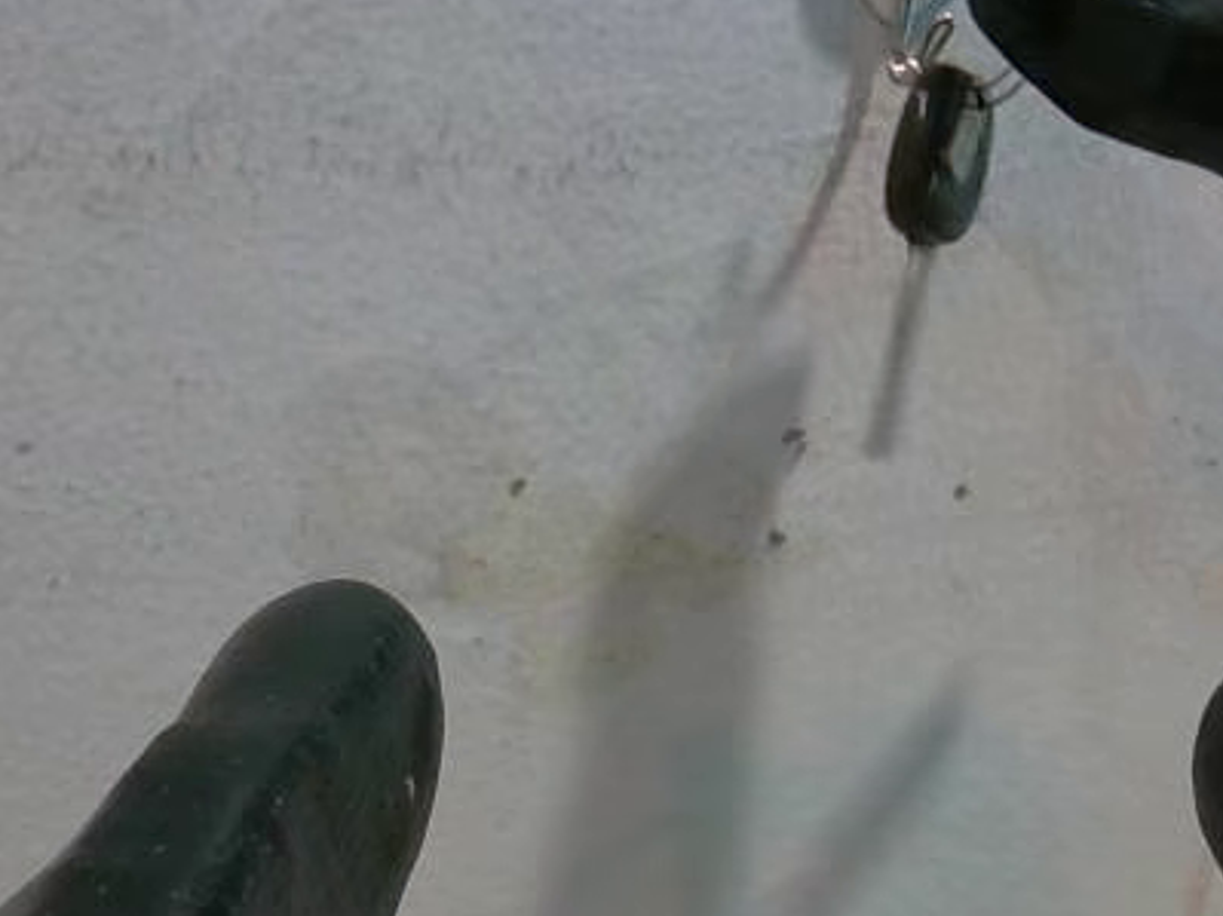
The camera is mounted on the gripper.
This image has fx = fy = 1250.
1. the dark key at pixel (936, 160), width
about 2.1 centimetres
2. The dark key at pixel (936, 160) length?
about 3.6 centimetres
